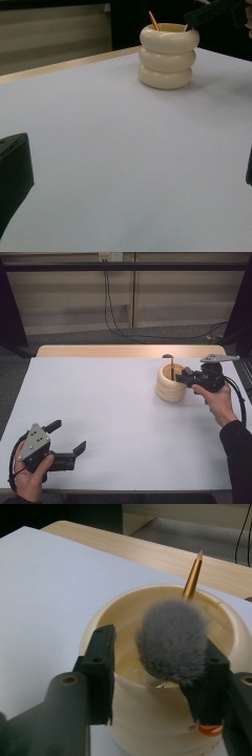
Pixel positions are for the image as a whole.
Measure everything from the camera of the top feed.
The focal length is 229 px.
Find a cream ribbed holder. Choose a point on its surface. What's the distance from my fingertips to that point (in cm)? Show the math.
Where the fingertips would meet: at (136, 141), depth ≈ 11.4 cm
Cream ribbed holder: at (168, 58), depth ≈ 38.1 cm
Ahead = object depth − fingertip depth = 38.1 − 11.4 = 26.7 cm
Right of the fingertips ≈ 7.7 cm
Down from the fingertips ≈ -12.1 cm
Distance = √(ahead² + right² + down²) = √(26.7² + 7.7² + (-12.1)²) = 30.3 cm
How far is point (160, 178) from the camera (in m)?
0.235
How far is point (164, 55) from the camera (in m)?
0.382
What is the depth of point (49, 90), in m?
0.405
